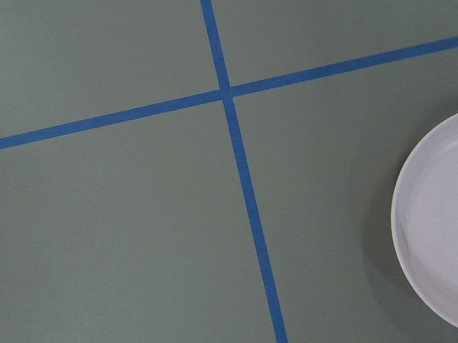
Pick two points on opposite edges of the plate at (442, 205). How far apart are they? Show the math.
Physical size ~ 16.4 cm
Edge pixels: (441, 123), (441, 316)
Size in pixels = 316 - 123 = 193 px
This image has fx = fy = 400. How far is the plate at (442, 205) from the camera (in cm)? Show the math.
Distance = focal length * physical size / size in pixels = 400 * 16.4 / 193 = 34.0 cm
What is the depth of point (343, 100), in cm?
37.3
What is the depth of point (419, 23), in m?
0.374
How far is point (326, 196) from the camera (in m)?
0.370
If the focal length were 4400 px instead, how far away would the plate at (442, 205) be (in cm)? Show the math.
Distance = focal length * physical size / size in pixels = 4400 * 16.4 / 193 = 373.9 cm
